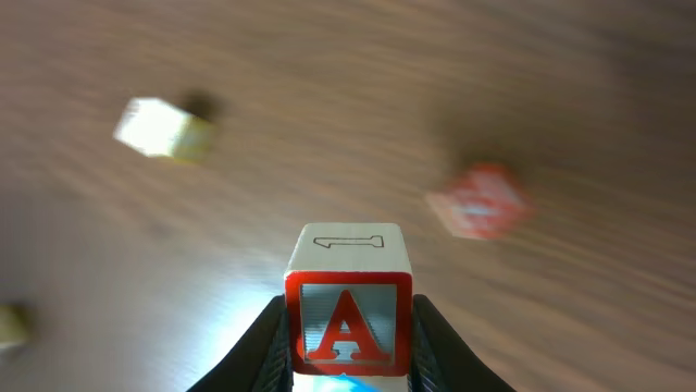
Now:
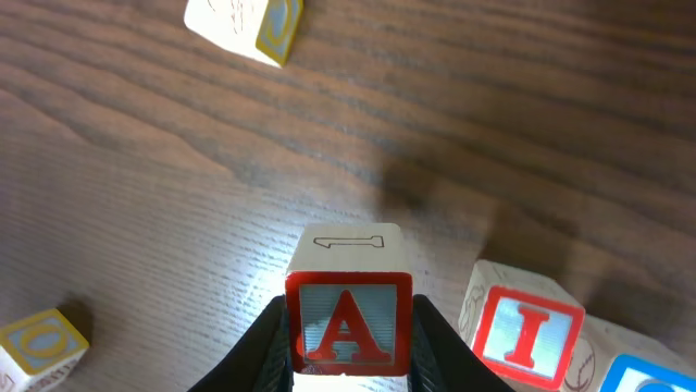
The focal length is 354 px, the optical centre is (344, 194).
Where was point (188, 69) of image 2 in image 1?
[134, 155]
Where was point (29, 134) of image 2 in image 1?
[19, 180]
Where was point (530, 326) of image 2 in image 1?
hidden
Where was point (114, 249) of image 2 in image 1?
[60, 269]
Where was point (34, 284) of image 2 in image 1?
out of view
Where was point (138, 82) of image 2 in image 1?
[101, 158]
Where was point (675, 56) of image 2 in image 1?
[409, 196]
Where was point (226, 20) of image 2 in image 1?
[152, 140]
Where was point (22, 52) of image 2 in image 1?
[29, 126]
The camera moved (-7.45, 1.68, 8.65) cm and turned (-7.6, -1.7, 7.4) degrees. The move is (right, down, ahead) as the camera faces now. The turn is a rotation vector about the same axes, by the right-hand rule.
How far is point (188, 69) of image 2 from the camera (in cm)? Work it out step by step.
In image 1: (134, 155)
Lens distortion: small
Without the rotation = (134, 155) rotated by (7.6, 1.7, -7.4) degrees = (138, 135)
Parallax in y = 135 − 69 = 66 px
Pixels from centre = 135 − 194 = -59 px
Depth = (focal length × move down − pixels from centre × move ahead) / parallax = (354 × 1.68 − (-59) × 8.65) / 66 = (594.72 − (-510.35)) / 66 = 1105.07 / 66 = 16.7 cm
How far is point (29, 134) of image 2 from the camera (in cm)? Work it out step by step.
In image 1: (19, 180)
Lens distortion: small
Without the rotation = (19, 180) rotated by (7.6, 1.7, -7.4) degrees = (34, 174)
Parallax in y = 174 − 134 = 40 px
Pixels from centre = 174 − 194 = -20 px
Depth = (focal length × move down − pixels from centre × move ahead) / parallax = (354 × 1.68 − (-20) × 8.65) / 40 = (594.72 − (-173)) / 40 = 767.72 / 40 = 19.2 cm
